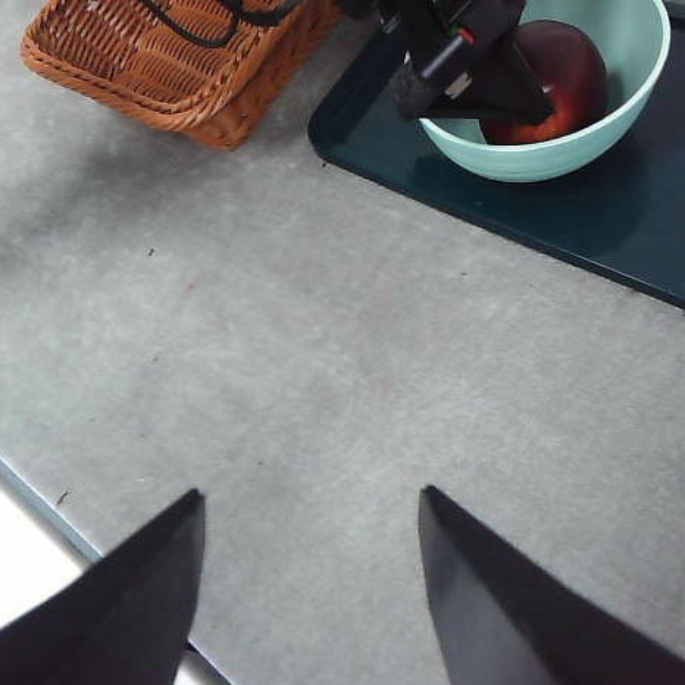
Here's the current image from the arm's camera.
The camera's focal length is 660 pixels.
to line up with the gripper, the bowl @ (562, 147) should go in the frame to the left.
Vertical direction in the photo, the tray @ (650, 221) to the basket @ (166, 61): up.
direction to move the bowl @ (562, 147) to reach the basket @ (166, 61), left or right: left
